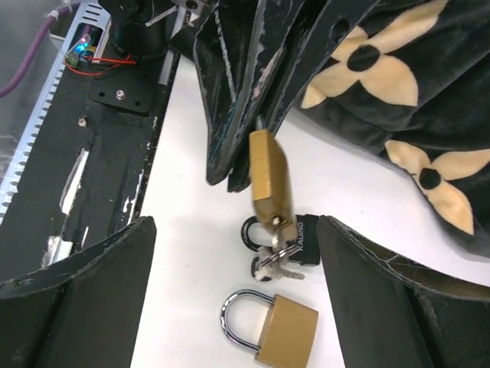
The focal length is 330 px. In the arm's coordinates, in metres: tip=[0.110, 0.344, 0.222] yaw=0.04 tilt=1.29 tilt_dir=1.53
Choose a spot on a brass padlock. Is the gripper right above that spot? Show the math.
Brass padlock: at (283, 349)
Where the gripper would land: (236, 222)
Error right in the image ≈ 0.105 m
Error up in the image ≈ -0.067 m
Image right, in the arm's axes = (cos(yaw), sin(yaw)) = (cos(0.04), sin(0.04)) = (0.999, 0.040)
Image up, in the arm's axes = (-sin(yaw), cos(yaw)) = (-0.040, 0.999)
Move = error right × image right + error up × image up = 0.105 × (0.999, 0.040) + (-0.067) × (-0.040, 0.999) = (0.108, -0.063) m
New position = tip + move = (0.110, 0.344) + (0.108, -0.063) = (0.218, 0.281) m
Length of the move = √(0.108² + (-0.063)²) = 0.125 m
Lined up (within 0.02 m)? 0.125 ≥ 0.02, so no
